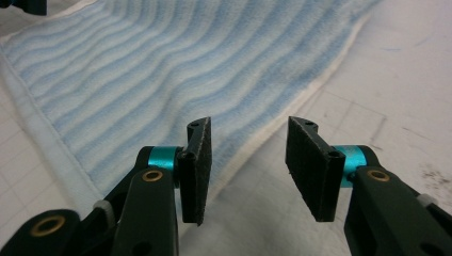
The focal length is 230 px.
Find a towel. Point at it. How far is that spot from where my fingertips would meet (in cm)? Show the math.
Where the fingertips would meet: at (244, 141), depth ≈ 11.2 cm
Towel: at (160, 68), depth ≈ 18.1 cm
Ahead = object depth - fingertip depth = 18.1 - 11.2 = 6.9 cm
Right of the fingertips ≈ -6.0 cm
Down from the fingertips ≈ -5.3 cm
Straight-line distance = √(ahead² + right² + down²) = √(6.9² + (-6.0)² + (-5.3)²) = 10.6 cm
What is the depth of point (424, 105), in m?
0.14
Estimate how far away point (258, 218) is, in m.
0.11
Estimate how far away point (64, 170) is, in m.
0.14
